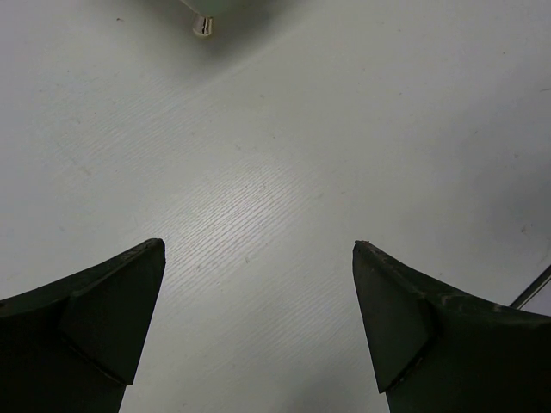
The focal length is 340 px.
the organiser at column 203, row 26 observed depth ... 380 mm.
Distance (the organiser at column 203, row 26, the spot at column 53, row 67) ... 179 mm.
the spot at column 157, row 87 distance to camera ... 385 mm.
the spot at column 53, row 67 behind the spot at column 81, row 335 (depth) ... 300 mm.
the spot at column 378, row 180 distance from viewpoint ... 370 mm.
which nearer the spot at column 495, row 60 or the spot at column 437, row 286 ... The spot at column 437, row 286.
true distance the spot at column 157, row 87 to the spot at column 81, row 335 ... 355 mm.
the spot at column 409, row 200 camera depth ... 366 mm.
